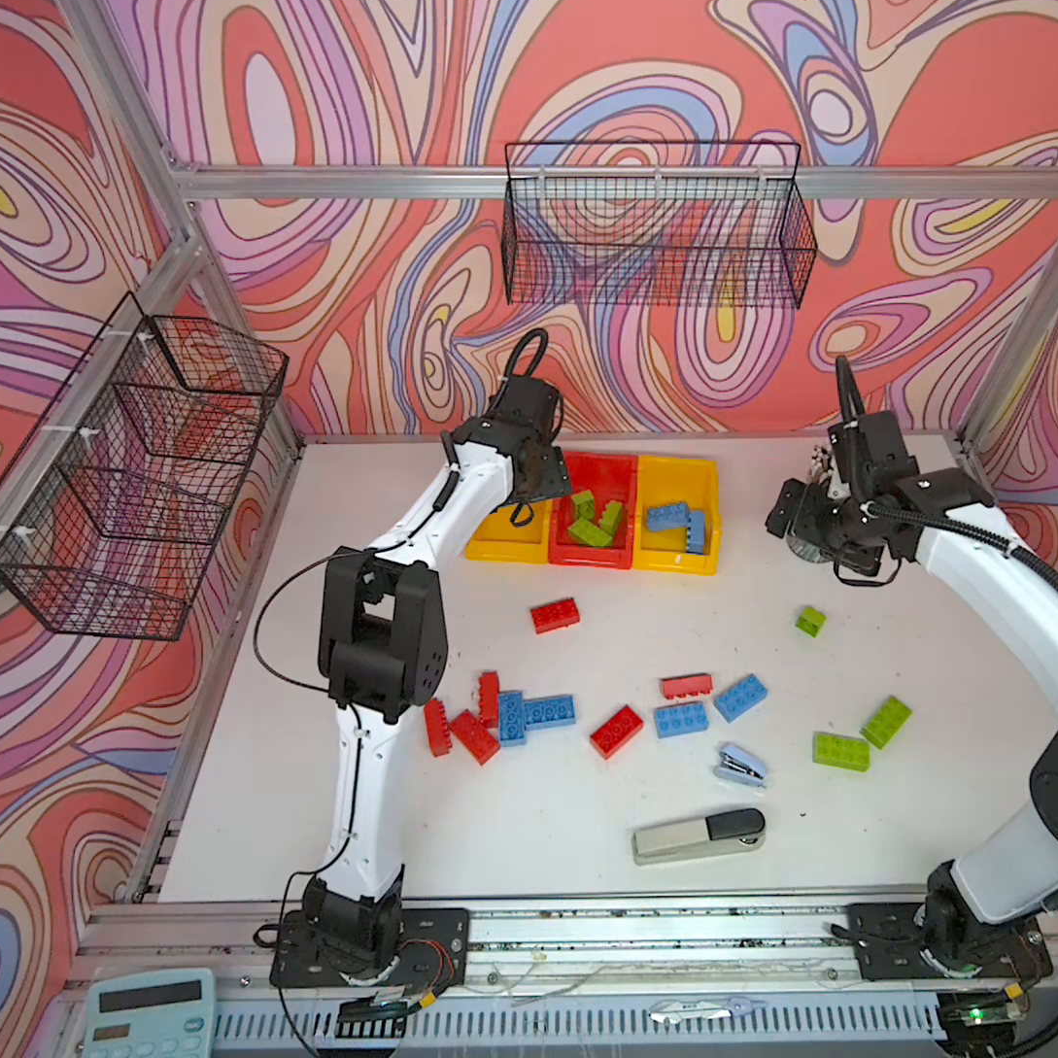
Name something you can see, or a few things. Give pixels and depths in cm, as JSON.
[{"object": "green lego brick angled", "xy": [891, 717], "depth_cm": 89.5}, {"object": "green lego brick", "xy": [848, 754], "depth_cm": 86.7}, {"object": "white calculator", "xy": [130, 1012], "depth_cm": 69.3}, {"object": "blue lego brick", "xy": [682, 718], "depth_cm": 90.2}, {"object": "grey black stapler", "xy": [740, 829], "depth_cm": 78.0}, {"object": "red flat lego brick", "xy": [680, 686], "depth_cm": 92.5}]
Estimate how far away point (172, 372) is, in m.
0.894
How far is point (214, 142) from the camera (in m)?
0.903
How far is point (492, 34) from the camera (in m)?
0.833
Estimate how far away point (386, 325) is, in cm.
111.8
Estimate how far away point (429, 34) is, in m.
0.830
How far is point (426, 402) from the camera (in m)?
1.236
